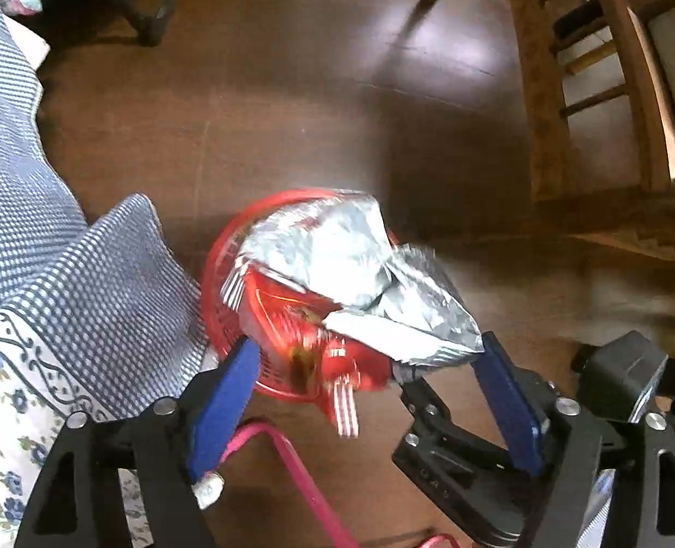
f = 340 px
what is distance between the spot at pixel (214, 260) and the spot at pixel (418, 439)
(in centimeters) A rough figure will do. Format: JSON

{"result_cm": 23}

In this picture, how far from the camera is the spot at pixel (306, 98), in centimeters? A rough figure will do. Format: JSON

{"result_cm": 48}

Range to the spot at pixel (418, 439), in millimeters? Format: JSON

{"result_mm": 149}

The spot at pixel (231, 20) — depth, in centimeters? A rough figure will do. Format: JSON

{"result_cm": 44}

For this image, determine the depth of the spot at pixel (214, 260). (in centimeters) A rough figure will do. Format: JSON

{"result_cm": 29}

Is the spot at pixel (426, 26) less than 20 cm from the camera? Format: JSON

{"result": false}

